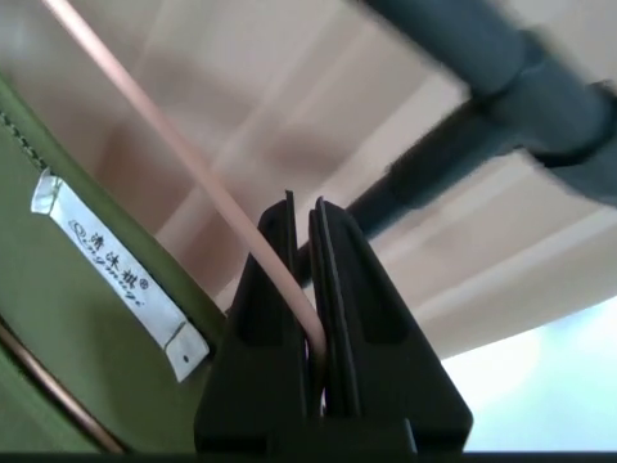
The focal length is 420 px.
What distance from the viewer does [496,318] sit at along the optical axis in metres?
0.871

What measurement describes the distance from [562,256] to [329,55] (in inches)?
20.41

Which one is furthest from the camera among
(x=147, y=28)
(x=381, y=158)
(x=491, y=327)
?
(x=491, y=327)

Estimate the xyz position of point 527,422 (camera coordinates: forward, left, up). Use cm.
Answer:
(77.2, -38.9, -34.1)

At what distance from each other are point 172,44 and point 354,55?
191 millimetres

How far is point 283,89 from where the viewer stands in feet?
1.587

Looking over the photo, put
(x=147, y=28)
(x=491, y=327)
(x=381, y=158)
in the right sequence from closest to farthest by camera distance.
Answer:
(x=147, y=28) < (x=381, y=158) < (x=491, y=327)

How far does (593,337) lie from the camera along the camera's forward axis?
744mm

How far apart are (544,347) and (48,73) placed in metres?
0.891

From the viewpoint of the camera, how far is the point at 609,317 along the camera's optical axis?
730 mm

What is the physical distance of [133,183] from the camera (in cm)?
62.7

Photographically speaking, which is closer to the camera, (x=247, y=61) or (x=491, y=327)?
(x=247, y=61)

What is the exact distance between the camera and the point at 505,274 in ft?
2.520

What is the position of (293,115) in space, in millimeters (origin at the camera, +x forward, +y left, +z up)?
(520, 19, 145)

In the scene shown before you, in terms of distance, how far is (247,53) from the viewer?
1.432 feet

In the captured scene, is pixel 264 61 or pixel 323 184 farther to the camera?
pixel 323 184

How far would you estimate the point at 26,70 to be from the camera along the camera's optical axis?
435 millimetres

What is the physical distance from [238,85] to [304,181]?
0.208 metres

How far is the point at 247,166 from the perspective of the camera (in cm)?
60.0

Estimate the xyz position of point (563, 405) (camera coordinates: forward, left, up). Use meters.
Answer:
(0.742, -0.433, -0.297)

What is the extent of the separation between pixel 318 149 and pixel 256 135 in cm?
8.9

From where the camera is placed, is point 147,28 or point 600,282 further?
point 600,282

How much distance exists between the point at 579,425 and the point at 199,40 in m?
0.814
